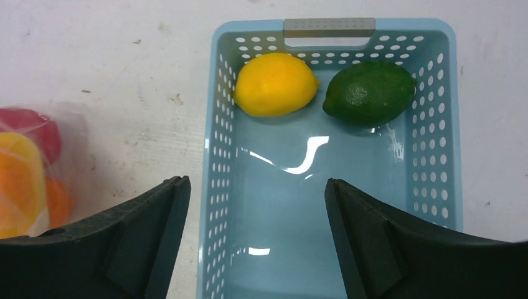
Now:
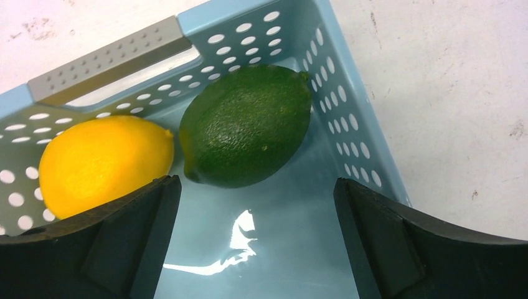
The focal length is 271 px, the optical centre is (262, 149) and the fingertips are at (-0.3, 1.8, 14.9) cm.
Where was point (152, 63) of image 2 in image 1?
[344, 36]
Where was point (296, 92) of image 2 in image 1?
[411, 84]
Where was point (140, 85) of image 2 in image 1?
[323, 46]
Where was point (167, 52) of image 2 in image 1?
[358, 34]
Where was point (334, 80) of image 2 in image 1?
[438, 84]
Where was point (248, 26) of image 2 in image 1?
[403, 39]
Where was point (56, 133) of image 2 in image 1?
[257, 54]
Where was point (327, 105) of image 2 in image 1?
[420, 102]
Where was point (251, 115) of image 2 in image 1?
[386, 84]
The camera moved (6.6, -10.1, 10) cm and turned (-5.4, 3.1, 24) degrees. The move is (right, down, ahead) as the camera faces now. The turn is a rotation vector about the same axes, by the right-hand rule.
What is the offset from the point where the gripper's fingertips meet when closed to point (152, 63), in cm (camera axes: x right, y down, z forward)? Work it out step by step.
Same point in image 1: (344, 36)
Lens distortion: small
Without the rotation = (344, 36) rotated by (5.4, -3.1, -24) degrees = (272, -15)
Disparity in x = 272 - 152 = 120 px
Pixels from centre = 272 - 262 = 10 px
Depth = (focal length * move right - pixels from centre * move ahead) / disparity = (271 * 6.6 - 10 * 10) / 120 = (1788.6 - 100) / 120 = 1688.6 / 120 = 14.1 cm
Right of the camera = (x - centre x) * depth / focal length = (152 - 262) * 14.1 / 271 = -5.7 cm
Down from the camera = (y - centre y) * depth / focal length = (63 - 149) * 14.1 / 271 = -4.5 cm
Offset = (right, down, depth) - fingertips = (-5.7, -4.5, 14.1) - (-0.3, 1.8, 14.9) = (-5.4, -6.3, -0.8) cm
Between the fingers? no
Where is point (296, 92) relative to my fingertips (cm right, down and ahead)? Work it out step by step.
Same point in image 1: (411, 84)
Lens distortion: small
Without the rotation = (411, 84) rotated by (5.4, -3.1, -24) degrees = (353, 6)
Disparity in y = 6 - 92 = -86 px
Pixels from centre = 6 - 149 = -143 px
Depth = (focal length * move down - pixels from centre * move ahead) / disparity = (271 * (-10.1) - (-143) * 10) / (-86) = (-2737.1 - (-1430)) / (-86) = -1307.1 / (-86) = 15.2 cm
Right of the camera = (x - centre x) * depth / focal length = (296 - 262) * 15.2 / 271 = 1.9 cm
Down from the camera = (y - centre y) * depth / focal length = (92 - 149) * 15.2 / 271 = -3.2 cm
Offset = (right, down, depth) - fingertips = (1.9, -3.2, 15.2) - (-0.3, 1.8, 14.9) = (2.2, -5.0, 0.3) cm
Between the fingers? no
